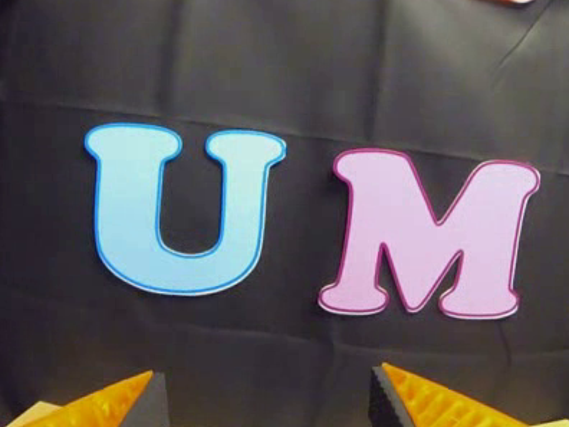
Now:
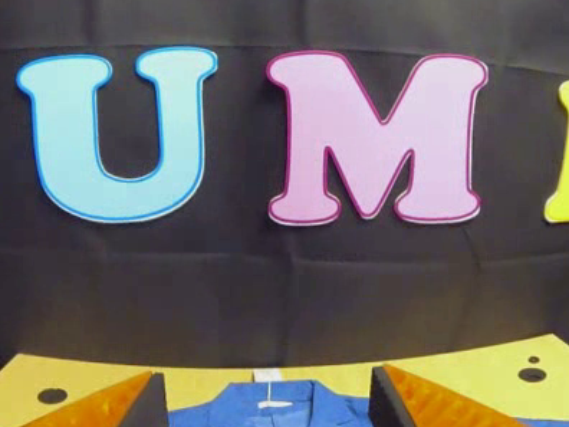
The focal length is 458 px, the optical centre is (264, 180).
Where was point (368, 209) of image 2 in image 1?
[414, 303]
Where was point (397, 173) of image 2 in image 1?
[445, 271]
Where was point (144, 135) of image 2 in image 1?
[206, 214]
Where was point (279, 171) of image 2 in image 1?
[333, 263]
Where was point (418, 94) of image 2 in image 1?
[474, 198]
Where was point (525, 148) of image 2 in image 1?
[565, 251]
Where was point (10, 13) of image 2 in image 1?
[84, 70]
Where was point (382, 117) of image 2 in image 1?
[438, 217]
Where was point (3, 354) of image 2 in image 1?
[24, 401]
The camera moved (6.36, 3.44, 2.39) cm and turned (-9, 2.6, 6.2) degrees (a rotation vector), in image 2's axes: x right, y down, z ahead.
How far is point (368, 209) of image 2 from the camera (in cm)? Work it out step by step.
In image 1: (414, 303)
Lens distortion: too large to triangulate
Depth by eye ≈ 71.4 cm
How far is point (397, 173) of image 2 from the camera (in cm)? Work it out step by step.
In image 1: (445, 271)
Lens distortion: too large to triangulate
Depth by eye ≈ 71.0 cm
